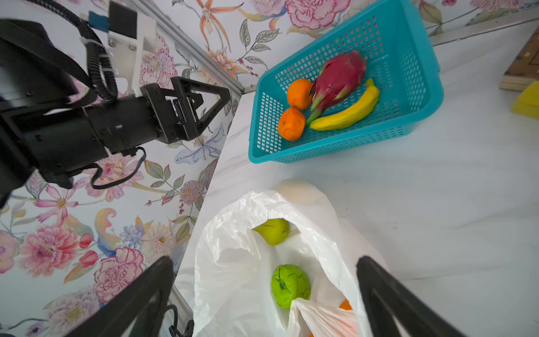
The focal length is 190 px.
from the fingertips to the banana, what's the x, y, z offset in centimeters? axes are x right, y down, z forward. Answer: (17.0, -12.9, 31.6)
